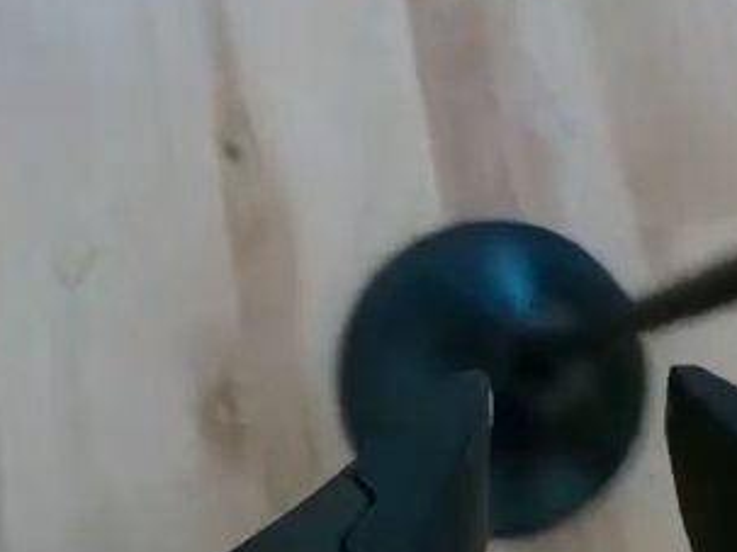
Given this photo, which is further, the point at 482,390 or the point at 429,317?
the point at 429,317

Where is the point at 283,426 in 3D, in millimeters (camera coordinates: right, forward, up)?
(-16, 160, -30)

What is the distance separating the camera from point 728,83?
19.4cm

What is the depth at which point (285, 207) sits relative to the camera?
17.2 cm

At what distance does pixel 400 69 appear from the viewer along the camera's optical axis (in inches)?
7.24

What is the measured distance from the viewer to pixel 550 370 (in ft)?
0.515

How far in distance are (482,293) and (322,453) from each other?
45 mm

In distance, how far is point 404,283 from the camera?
6.50 inches

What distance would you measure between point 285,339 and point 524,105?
7.8 centimetres

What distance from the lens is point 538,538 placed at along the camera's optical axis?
15.9 centimetres

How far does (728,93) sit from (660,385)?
0.266ft

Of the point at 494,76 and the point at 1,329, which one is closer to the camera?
the point at 1,329

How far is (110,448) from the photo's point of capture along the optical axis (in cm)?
15.6

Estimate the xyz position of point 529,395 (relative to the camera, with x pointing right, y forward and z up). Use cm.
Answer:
(3.3, 15.6, -2.4)

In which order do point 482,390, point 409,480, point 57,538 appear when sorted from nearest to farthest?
1. point 409,480
2. point 482,390
3. point 57,538

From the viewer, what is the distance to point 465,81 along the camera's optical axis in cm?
18.5

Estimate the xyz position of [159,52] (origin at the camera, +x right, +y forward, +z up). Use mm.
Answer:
(-44, 178, 48)

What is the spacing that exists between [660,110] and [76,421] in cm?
14.8

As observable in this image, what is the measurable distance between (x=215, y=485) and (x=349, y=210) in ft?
0.202

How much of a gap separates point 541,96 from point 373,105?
0.135 ft

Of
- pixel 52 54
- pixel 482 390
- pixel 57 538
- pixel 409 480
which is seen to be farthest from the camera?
pixel 52 54

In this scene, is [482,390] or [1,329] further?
[1,329]

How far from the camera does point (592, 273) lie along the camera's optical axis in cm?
16.8
